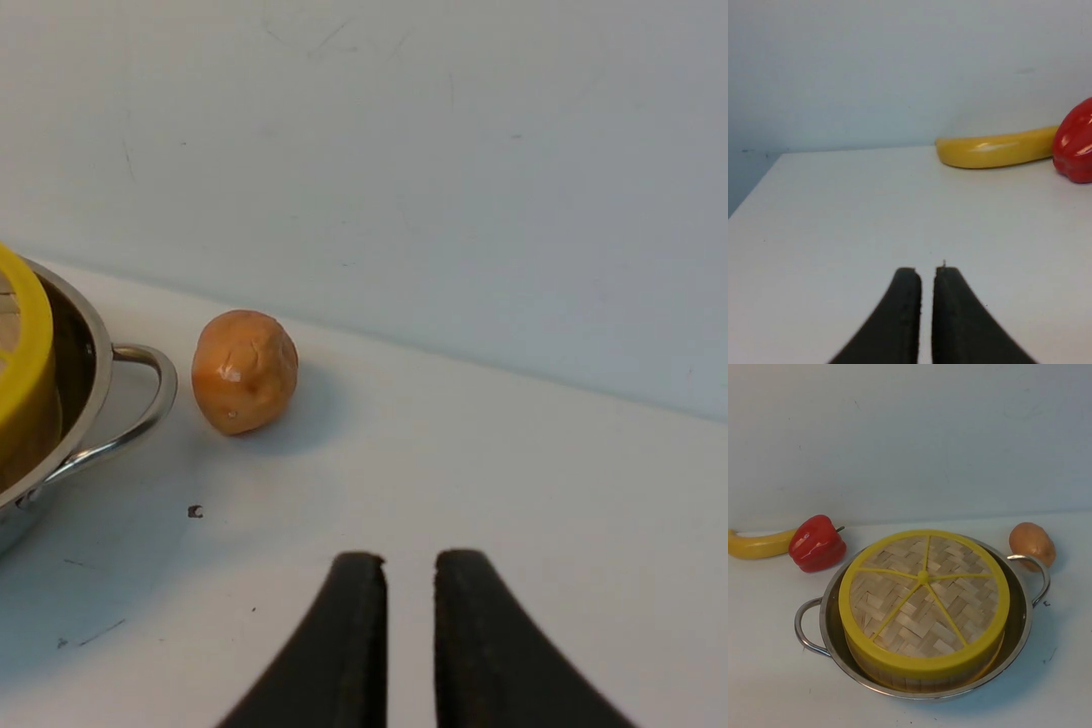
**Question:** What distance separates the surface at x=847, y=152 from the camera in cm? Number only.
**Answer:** 61.2

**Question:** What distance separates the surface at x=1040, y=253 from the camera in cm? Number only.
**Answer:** 39.2

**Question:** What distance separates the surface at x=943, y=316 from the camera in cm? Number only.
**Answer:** 9.2

